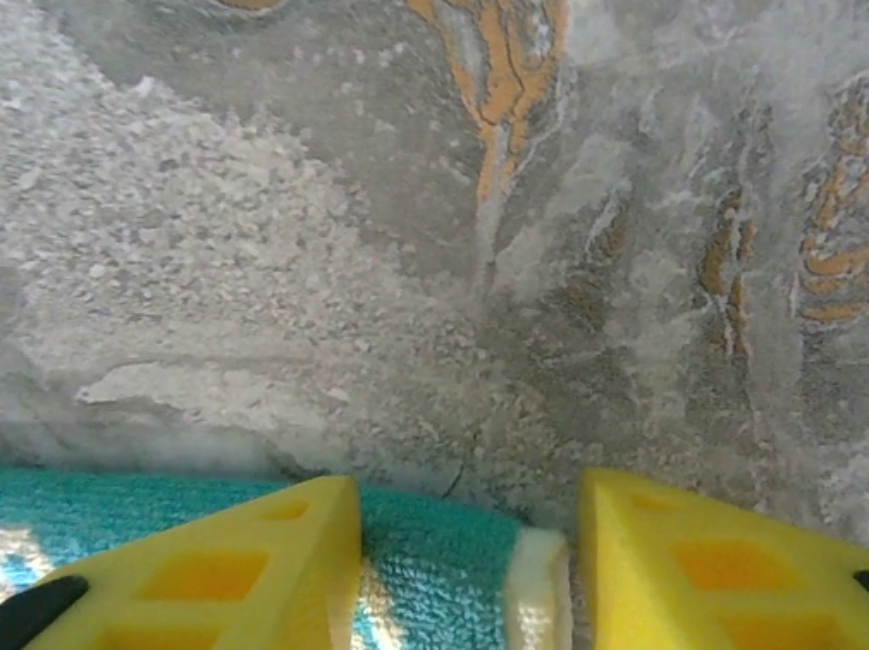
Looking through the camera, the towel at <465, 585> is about 0.090 m away.
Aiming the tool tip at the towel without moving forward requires 0.001 m left and 0.008 m down.
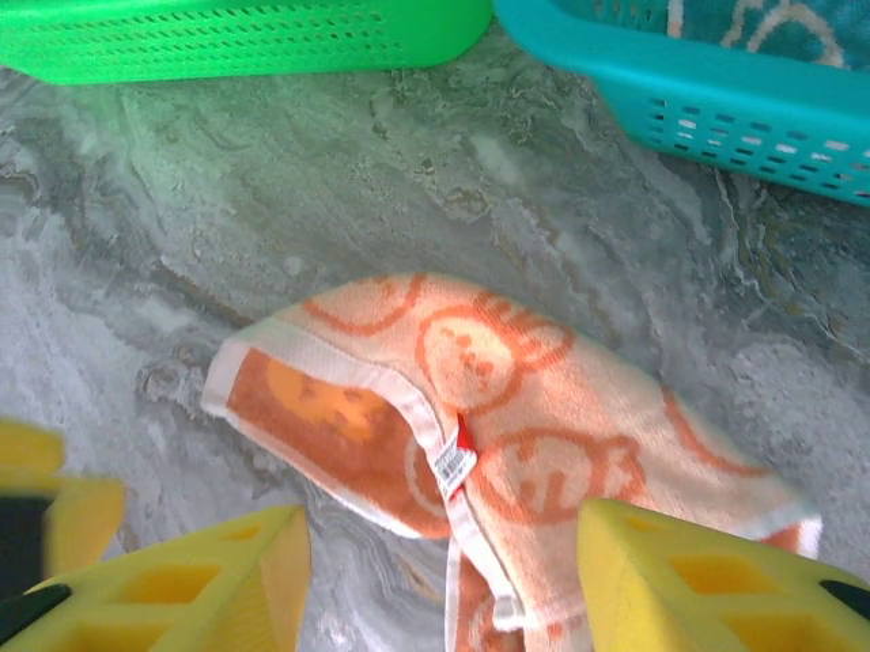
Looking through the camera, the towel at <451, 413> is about 0.213 m away.
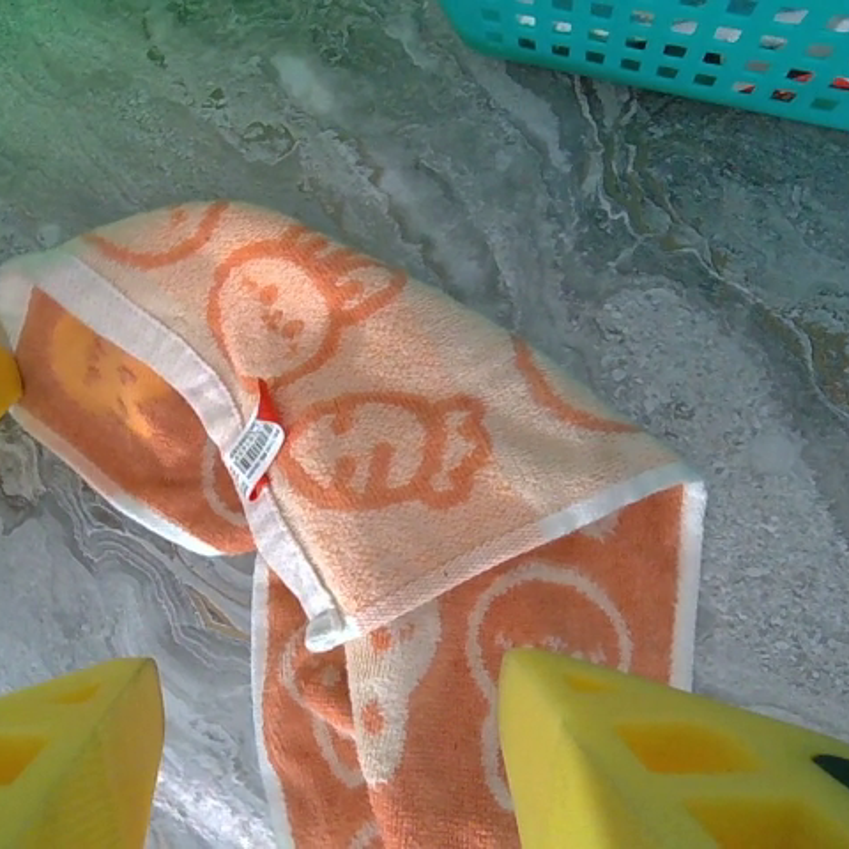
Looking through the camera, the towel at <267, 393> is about 0.209 m away.
